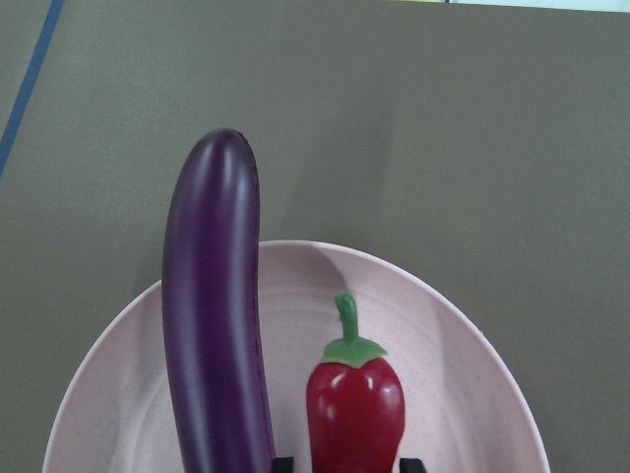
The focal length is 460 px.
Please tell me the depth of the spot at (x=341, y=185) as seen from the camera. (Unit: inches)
10.4 in.
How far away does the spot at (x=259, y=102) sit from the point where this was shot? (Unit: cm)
28.5 cm.
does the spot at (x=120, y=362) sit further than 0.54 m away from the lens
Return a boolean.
False
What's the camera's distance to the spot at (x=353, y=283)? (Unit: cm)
23.0 cm.
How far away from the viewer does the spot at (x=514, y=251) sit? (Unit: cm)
23.9 cm.
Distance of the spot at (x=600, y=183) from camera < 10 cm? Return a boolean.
False
